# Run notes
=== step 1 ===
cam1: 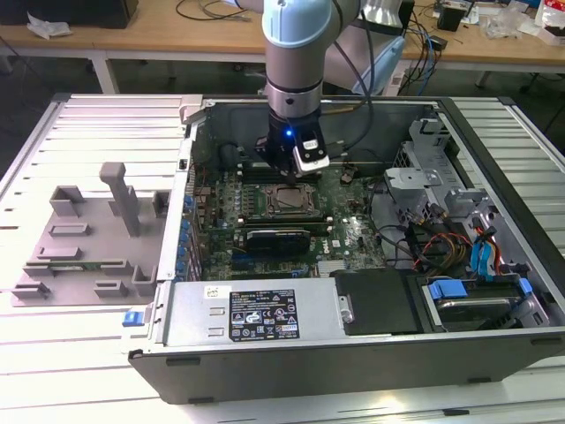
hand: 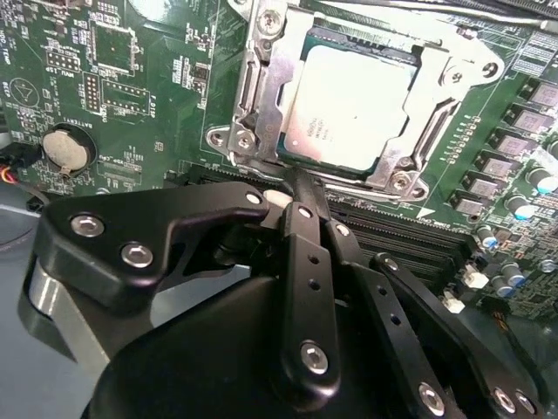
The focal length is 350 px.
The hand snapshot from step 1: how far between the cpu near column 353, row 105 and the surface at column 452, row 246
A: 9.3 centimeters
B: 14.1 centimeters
A
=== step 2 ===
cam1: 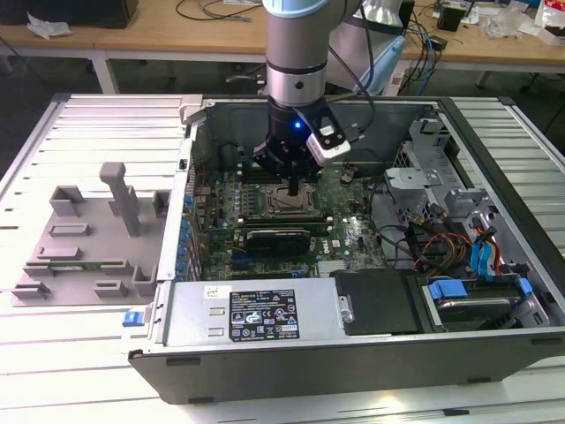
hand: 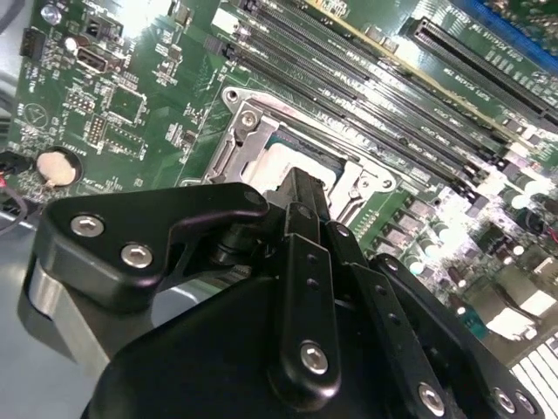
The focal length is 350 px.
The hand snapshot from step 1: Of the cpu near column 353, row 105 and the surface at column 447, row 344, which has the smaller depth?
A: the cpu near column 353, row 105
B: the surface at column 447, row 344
B
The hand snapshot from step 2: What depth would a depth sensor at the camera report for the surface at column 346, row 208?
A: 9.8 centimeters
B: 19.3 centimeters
B
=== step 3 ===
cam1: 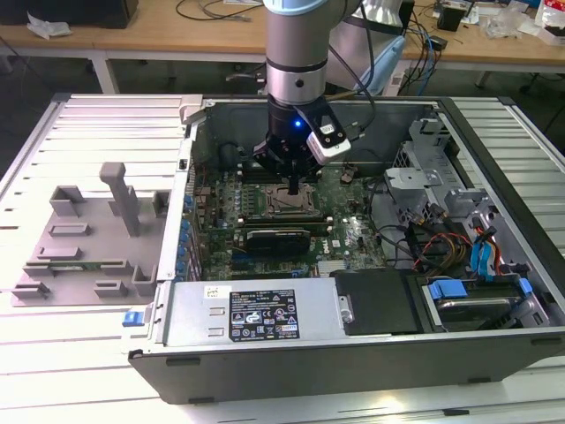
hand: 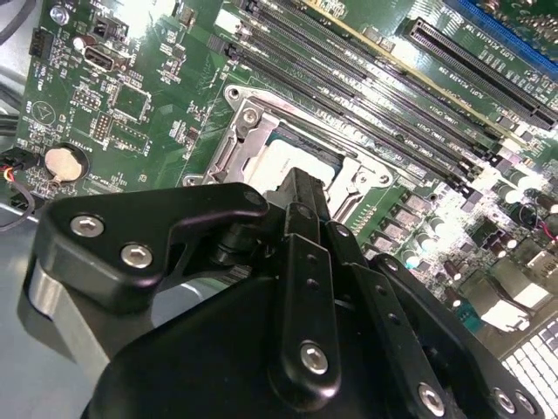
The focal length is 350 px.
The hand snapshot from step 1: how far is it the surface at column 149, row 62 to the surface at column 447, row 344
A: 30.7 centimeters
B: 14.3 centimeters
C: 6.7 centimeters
B
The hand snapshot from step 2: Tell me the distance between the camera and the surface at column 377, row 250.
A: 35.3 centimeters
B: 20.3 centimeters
B
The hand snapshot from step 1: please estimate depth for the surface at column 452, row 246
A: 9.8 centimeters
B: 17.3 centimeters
B
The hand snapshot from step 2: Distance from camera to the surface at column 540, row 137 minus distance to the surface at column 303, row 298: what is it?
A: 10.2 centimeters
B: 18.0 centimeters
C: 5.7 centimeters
A
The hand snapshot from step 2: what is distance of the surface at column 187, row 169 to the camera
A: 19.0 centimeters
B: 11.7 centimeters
A
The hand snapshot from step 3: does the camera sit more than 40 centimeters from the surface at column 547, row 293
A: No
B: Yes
A
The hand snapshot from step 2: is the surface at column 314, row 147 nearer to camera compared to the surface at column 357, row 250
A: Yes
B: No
B
